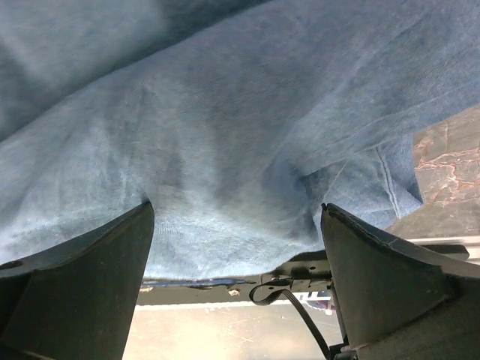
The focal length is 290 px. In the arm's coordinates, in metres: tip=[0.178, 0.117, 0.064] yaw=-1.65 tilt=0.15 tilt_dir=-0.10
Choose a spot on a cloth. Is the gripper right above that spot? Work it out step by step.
Cloth: at (225, 150)
Where the gripper would land: (236, 214)
Offset right in the image ≈ -0.004 m
Offset up in the image ≈ 0.040 m
Image right, in the arm's axes = (cos(yaw), sin(yaw)) = (cos(-1.65), sin(-1.65)) = (-0.079, -0.997)
Image up, in the arm's axes = (-sin(yaw), cos(yaw)) = (0.997, -0.079)
Move = offset right × image right + offset up × image up = -0.004 × (-0.079, -0.997) + 0.040 × (0.997, -0.079) = (0.040, 0.001) m
Target = tip + move = (0.178, 0.117) + (0.040, 0.001) = (0.218, 0.118) m
Distance to move = √(0.040² + 0.001²) = 0.040 m
Lined up (within 0.02 m)? 0.040 ≥ 0.02, so no
